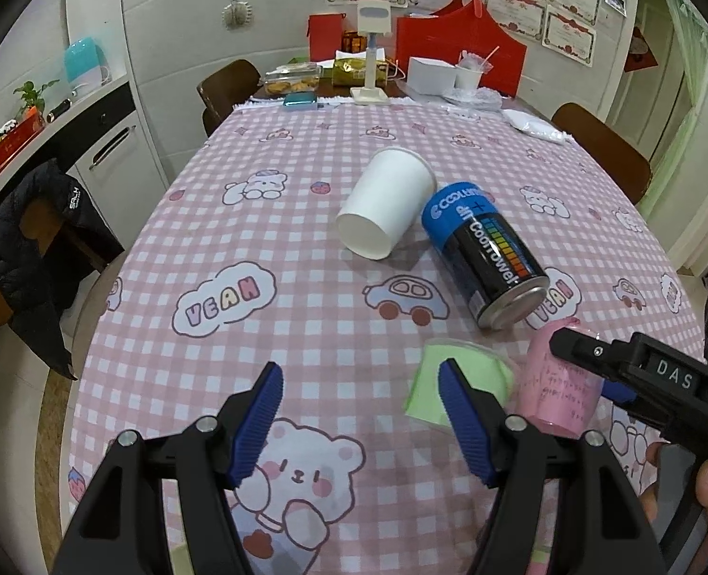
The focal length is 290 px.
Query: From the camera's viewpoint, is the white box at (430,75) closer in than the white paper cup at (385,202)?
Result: no
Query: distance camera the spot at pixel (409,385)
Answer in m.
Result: 0.190
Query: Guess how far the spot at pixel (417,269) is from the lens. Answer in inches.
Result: 9.9
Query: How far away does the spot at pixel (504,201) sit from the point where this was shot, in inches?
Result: 12.7
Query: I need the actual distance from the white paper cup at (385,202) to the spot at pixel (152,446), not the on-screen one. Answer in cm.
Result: 21.5
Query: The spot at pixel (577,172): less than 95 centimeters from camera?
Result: yes
